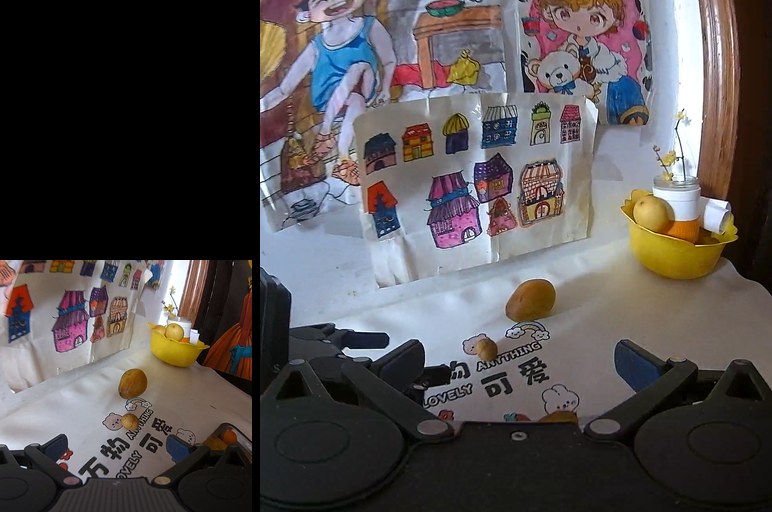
Q1. depth of the yellow bowl @ [176, 352]
Report lengths in cm. Round it.
A1. 45

Q2. how far away is the pale fruit @ [174, 332] from the camera in this shot
Report lengths in cm. Round it.
A2. 40

Q3. Measure how far the pale fruit @ [174, 332] and the small brown fruit @ [130, 424] are from each other. Report lengths in cm. Round it.
A3. 30

Q4. closer one? the surface at [152, 475] / the small brown fruit @ [130, 424]
A4. surface at [152, 475]

Q5. In terms of depth, which comes first from the camera: the surface at [125, 446] or the cloth @ [77, 399]?
A5. surface at [125, 446]

